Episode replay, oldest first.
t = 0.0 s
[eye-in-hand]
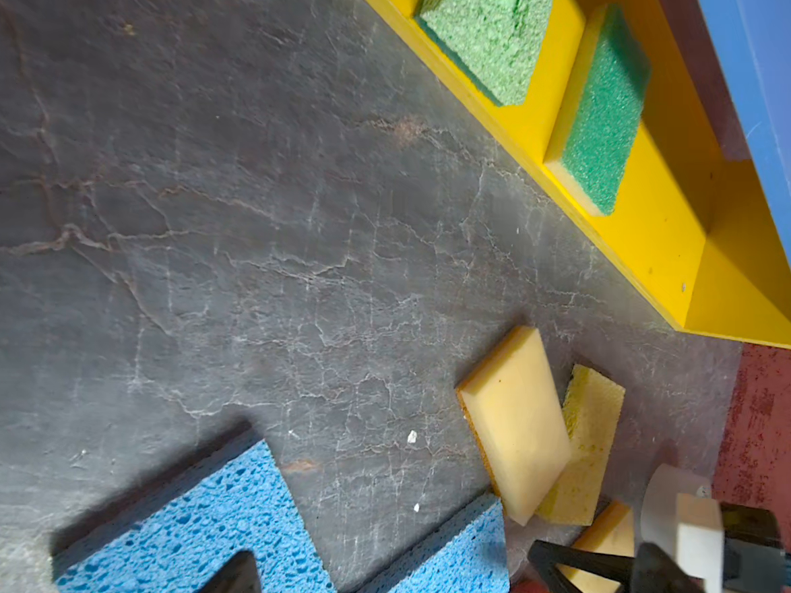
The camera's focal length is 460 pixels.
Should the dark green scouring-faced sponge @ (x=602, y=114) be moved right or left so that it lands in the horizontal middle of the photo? left
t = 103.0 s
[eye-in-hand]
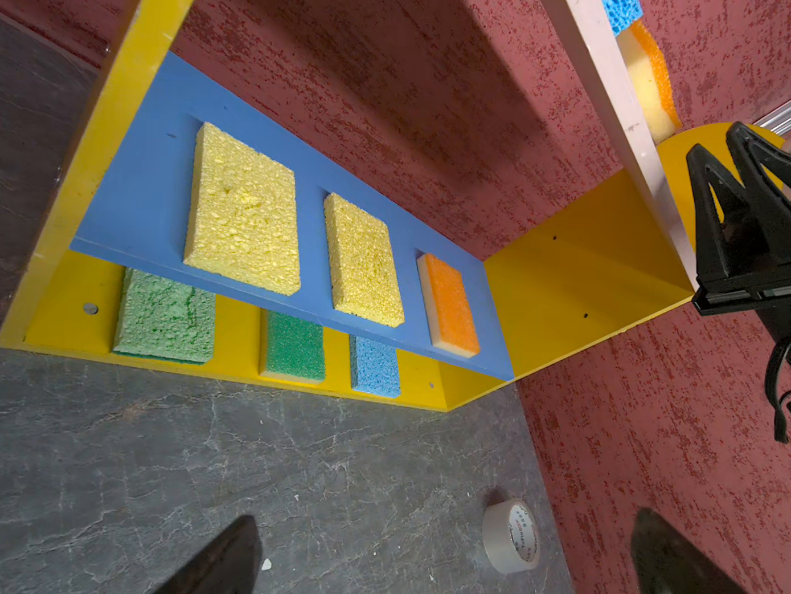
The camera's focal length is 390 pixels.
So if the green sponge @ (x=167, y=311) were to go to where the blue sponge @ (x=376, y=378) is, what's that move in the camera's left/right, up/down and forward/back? right 155 millimeters / down 83 millimeters / forward 173 millimeters
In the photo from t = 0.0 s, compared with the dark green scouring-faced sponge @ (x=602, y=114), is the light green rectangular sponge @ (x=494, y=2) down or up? up
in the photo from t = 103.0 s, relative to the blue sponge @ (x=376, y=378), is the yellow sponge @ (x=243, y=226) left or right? left
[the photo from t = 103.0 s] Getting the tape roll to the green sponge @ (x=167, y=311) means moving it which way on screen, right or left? left
